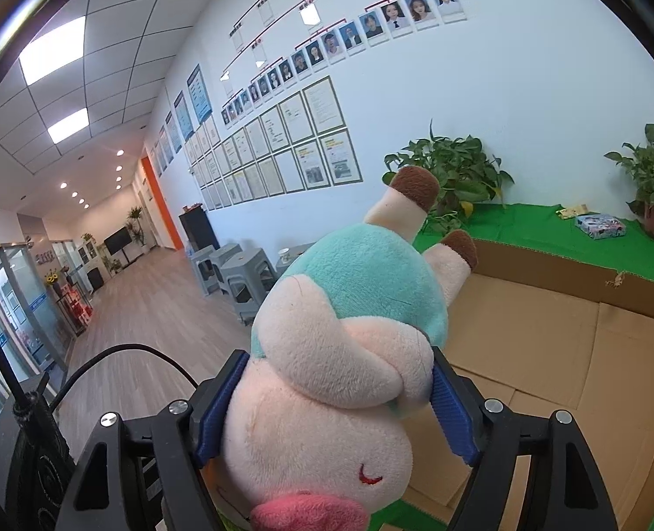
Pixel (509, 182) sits 104.3 cm from the camera.
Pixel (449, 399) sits 7.9 cm from the camera.
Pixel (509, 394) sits 39.0 cm from the camera.
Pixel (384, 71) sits 117.2 cm from the camera.
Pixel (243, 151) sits 243.3 cm from the camera.
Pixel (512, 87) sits 77.7 cm from the camera.
